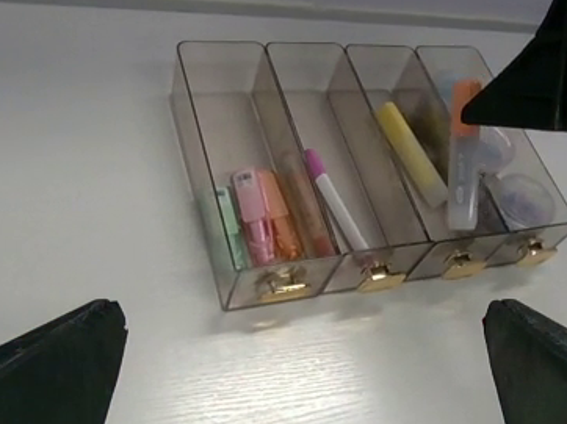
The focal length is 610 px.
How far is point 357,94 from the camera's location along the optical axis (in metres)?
0.57

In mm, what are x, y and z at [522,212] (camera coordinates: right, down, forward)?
(209, 0, 524)

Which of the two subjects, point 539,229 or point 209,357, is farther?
point 539,229

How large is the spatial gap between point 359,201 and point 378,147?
50 millimetres

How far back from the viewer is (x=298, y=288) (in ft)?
1.46

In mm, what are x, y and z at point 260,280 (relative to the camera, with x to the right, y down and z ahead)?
(-15, 49, 431)

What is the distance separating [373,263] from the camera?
463 millimetres

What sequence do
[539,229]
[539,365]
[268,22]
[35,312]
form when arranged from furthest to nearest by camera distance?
1. [268,22]
2. [539,229]
3. [35,312]
4. [539,365]

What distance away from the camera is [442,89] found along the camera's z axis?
1.927 feet

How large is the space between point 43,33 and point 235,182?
23.0cm

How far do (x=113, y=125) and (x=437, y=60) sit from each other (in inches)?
12.46

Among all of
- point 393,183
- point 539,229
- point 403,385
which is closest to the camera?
point 403,385

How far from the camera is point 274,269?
425mm

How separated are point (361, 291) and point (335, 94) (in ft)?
0.73

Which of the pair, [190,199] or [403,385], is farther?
[190,199]

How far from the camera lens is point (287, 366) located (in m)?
0.45

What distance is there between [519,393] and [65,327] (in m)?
0.09

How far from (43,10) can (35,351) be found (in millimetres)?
548

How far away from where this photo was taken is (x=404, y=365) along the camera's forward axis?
0.47m

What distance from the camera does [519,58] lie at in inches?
15.90

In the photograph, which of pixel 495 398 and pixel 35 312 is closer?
pixel 35 312

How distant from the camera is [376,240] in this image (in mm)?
527

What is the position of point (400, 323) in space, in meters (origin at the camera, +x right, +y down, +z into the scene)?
(0.095, 0.091, 0.491)
